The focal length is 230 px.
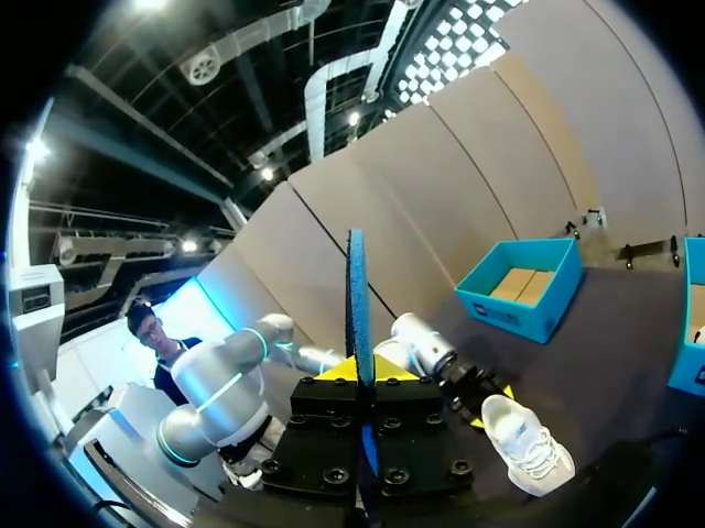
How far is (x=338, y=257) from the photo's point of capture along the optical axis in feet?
5.602

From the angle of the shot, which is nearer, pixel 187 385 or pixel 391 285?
pixel 187 385

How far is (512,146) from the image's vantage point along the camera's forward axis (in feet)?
5.184

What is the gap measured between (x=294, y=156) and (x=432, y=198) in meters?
5.369

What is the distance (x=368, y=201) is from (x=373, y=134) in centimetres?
61.7

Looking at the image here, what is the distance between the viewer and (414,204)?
6.273 feet

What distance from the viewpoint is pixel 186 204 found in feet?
14.848

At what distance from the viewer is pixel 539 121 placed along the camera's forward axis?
4.474 ft

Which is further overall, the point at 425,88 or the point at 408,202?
the point at 425,88

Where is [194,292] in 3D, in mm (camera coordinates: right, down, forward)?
(-1418, 176, 1502)

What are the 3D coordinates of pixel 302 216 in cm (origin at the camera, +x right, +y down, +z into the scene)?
(-48.5, -40.2, 163.2)

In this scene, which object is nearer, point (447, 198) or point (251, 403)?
point (251, 403)

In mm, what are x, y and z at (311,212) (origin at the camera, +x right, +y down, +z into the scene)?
(-413, -419, 1615)

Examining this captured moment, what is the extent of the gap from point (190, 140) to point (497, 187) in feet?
18.245

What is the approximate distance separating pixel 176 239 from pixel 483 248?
23.071ft

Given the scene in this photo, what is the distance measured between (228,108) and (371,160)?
13.596 feet

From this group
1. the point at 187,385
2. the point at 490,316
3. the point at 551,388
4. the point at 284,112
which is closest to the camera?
the point at 187,385

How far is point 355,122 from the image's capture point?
18.048 ft

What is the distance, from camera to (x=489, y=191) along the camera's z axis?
1.820 metres

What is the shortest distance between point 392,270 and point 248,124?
523.8cm

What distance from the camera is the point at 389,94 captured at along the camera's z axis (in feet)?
16.150

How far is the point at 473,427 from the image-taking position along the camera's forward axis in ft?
1.406

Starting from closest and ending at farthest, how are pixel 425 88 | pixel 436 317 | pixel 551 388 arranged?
pixel 551 388
pixel 436 317
pixel 425 88
